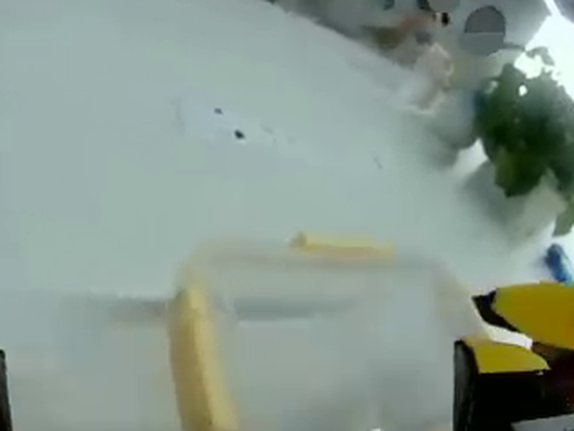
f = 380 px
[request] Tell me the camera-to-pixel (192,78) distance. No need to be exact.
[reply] About 37 cm.
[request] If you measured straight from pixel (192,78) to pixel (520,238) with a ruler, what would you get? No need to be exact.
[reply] About 62 cm.
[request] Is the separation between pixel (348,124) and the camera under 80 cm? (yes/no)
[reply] Yes.
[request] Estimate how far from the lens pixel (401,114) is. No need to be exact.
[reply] About 71 cm.
